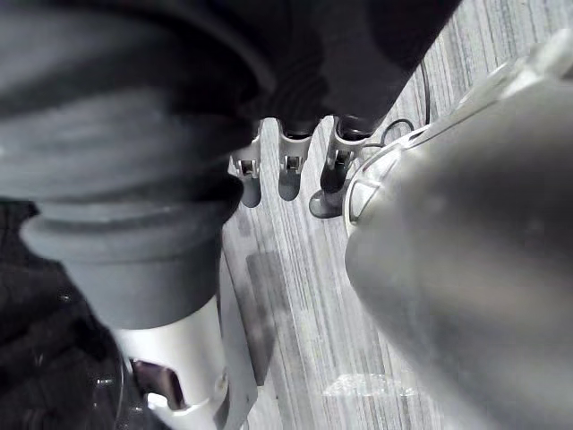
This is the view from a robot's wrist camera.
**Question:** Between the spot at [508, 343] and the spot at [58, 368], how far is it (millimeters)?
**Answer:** 486 millimeters

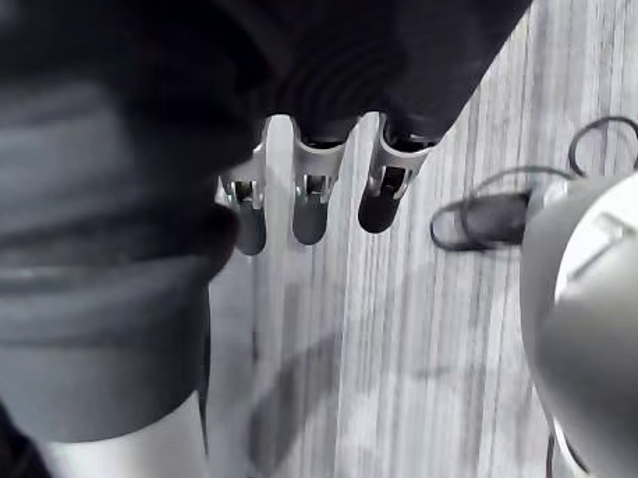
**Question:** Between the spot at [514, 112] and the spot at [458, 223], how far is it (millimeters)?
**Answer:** 150 millimeters

